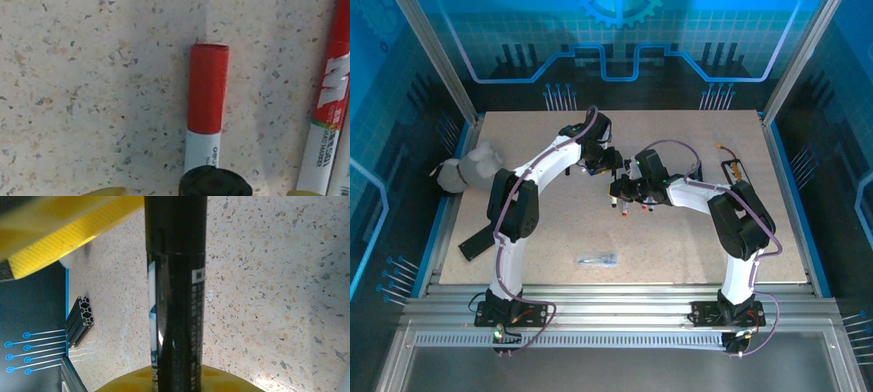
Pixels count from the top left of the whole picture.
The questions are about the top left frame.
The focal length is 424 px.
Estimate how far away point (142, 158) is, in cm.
19.1
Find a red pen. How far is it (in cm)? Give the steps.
Location: (338, 84)
Endpoints: (321, 83), (349, 90)
Size in pixels = √((349 − 321)² + (90 − 83)²) = 29 px
Real size ≈ 1.4 cm
Depth = focal length × real size / size in pixels = 424 × 1.4 / 29 = 20.5 cm
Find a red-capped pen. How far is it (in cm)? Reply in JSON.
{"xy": [207, 91], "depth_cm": 18.2}
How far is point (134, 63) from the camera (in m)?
0.181
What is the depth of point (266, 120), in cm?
21.6
